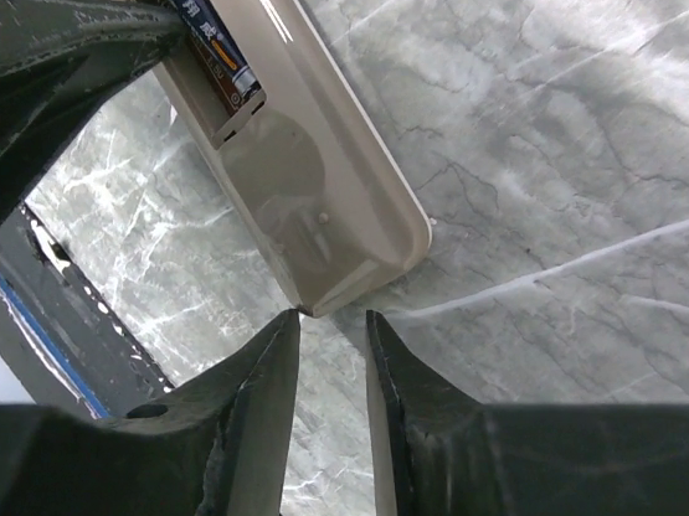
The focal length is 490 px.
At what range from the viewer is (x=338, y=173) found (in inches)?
4.74

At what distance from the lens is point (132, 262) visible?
8.31 inches

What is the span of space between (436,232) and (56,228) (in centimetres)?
19.3

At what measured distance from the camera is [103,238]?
216 millimetres

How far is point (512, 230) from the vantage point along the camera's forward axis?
4.85 inches

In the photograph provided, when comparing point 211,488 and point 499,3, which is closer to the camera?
point 211,488

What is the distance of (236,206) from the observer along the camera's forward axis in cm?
14.0

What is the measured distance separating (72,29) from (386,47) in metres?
0.072

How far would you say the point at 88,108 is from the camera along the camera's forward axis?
0.400 ft

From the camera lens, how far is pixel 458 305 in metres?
0.137

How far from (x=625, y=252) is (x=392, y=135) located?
0.064 metres

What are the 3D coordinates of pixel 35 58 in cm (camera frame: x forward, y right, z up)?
(8.4, -5.4, 3.5)

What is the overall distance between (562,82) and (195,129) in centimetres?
9.7

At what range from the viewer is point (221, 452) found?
6.5 cm

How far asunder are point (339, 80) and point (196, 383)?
0.083m

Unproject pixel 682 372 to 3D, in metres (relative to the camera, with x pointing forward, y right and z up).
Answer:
(0.112, 0.079, -0.027)

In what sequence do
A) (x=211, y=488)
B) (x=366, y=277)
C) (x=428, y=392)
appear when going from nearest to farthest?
(x=211, y=488) < (x=428, y=392) < (x=366, y=277)

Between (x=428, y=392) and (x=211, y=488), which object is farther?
(x=428, y=392)

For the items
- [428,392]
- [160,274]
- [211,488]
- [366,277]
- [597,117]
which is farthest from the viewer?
[160,274]

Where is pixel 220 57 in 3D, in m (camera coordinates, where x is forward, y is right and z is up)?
(0.127, -0.032, 0.052)

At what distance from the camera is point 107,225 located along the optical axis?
21.2 centimetres

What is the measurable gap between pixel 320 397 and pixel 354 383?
1.7 cm

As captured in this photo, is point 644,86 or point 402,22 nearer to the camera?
point 644,86
